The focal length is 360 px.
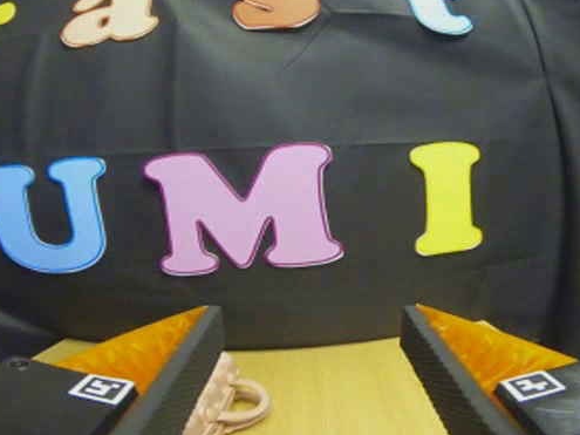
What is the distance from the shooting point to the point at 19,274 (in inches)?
26.37

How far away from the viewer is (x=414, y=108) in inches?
27.75

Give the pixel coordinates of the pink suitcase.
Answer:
(215, 412)

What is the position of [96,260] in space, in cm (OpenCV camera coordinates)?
(-42.7, 11.6, 69.0)

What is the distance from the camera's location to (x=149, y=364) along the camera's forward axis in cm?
9.8

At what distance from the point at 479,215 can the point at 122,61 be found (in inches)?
35.69

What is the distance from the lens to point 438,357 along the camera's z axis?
99 millimetres

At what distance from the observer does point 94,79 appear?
632mm

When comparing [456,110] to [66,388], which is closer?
[66,388]

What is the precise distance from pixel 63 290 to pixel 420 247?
2.741 ft

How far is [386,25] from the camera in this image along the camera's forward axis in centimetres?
67.5

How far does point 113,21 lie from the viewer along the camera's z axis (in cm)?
62.5

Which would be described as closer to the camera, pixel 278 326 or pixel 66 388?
pixel 66 388

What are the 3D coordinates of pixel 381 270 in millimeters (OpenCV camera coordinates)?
(195, 131, 743)

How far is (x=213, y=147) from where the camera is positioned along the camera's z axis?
0.680 meters

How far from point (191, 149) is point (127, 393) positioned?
2.157 ft

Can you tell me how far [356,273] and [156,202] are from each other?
1.471ft
